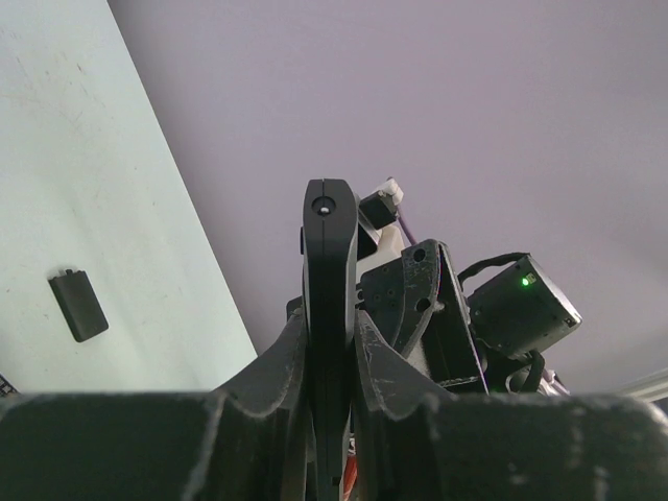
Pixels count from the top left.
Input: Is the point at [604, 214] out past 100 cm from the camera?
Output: nope
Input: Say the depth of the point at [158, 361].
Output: 42.8 cm
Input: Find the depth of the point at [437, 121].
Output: 68.8 cm
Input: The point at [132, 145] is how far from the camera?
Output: 53.5 cm
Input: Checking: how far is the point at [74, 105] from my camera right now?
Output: 44.0 cm
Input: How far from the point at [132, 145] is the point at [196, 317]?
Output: 24.4 cm
